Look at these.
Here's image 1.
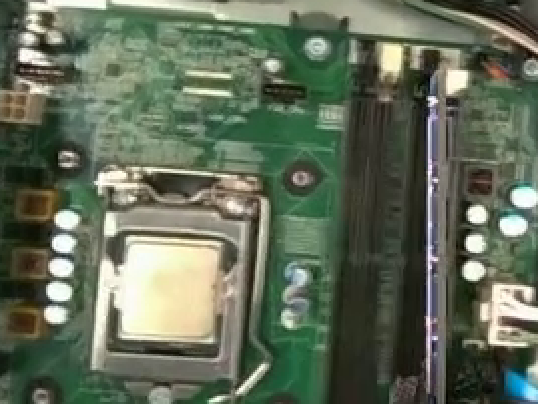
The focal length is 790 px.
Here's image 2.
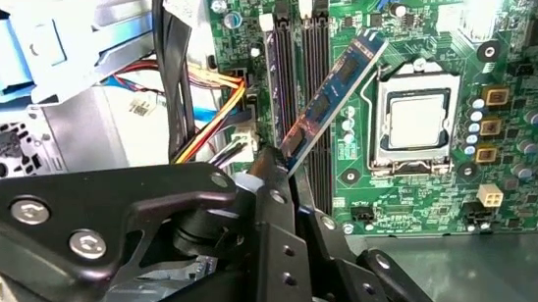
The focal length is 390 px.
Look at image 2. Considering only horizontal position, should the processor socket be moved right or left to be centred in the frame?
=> left
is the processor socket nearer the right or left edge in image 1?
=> left
